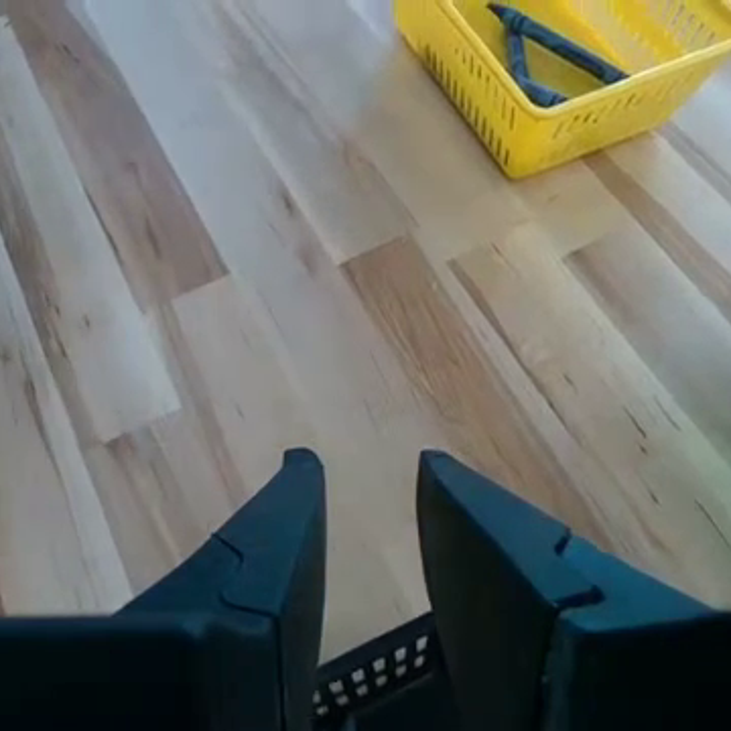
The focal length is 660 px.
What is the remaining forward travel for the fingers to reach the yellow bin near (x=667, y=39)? Roughly 25.2 centimeters
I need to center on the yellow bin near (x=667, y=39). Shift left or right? Right
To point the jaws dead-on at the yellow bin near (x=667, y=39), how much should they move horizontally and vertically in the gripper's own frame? Right: 15.6 centimeters, up: 9.2 centimeters
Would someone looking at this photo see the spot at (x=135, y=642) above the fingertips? No
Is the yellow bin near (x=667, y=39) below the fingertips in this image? No
